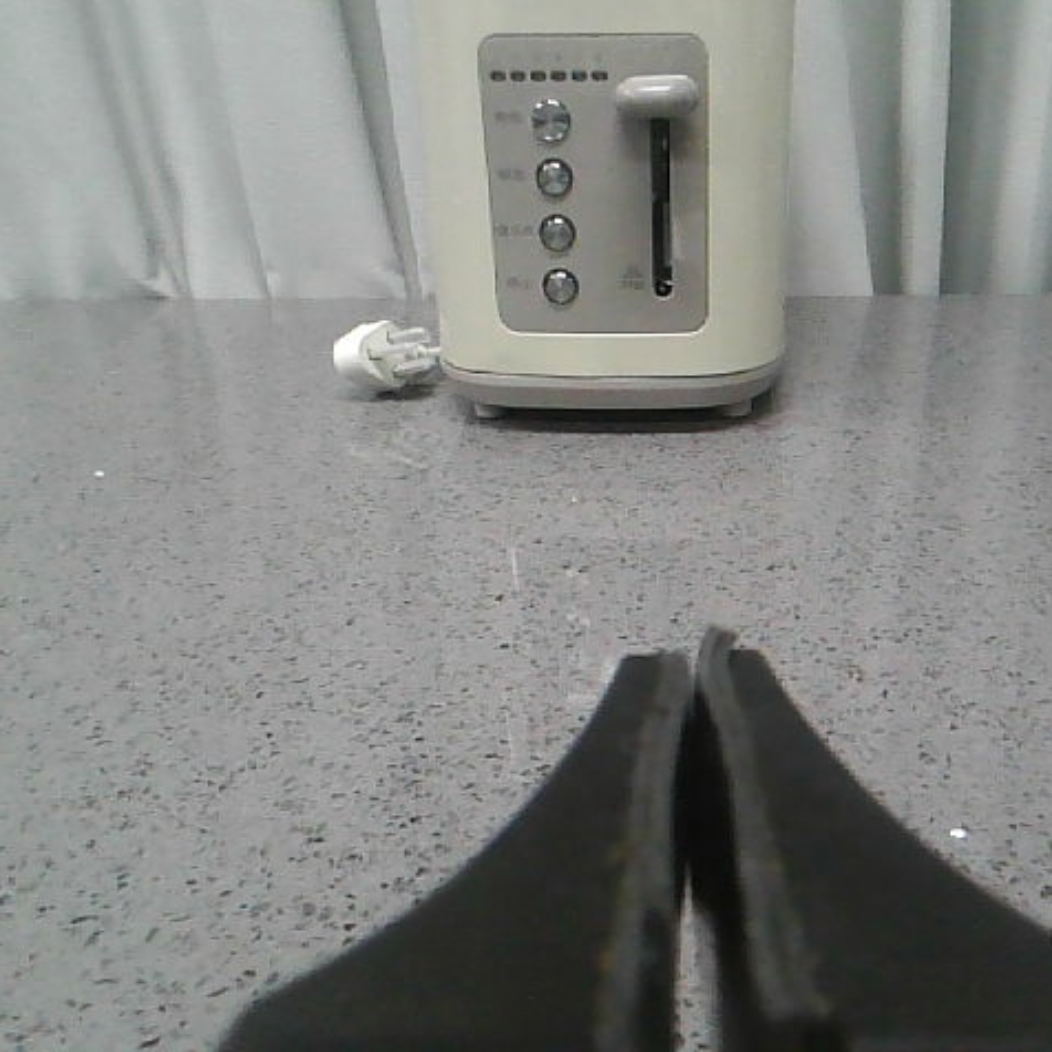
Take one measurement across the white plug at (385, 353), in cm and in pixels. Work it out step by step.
Physical size ≈ 3.1 cm
Edge pixels: (385, 321), (385, 390)
Apparent size = 390 - 321 = 69 px
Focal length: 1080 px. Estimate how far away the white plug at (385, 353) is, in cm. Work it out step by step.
Distance from the camera = focal length * physical size / apparent size = 1080 * 3.1 / 69 = 48.5 cm
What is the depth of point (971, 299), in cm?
67.2
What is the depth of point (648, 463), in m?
0.423
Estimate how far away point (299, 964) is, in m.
0.199
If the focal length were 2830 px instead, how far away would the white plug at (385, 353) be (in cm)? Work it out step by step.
Distance from the camera = focal length * physical size / apparent size = 2830 * 3.1 / 69 = 127.1 cm
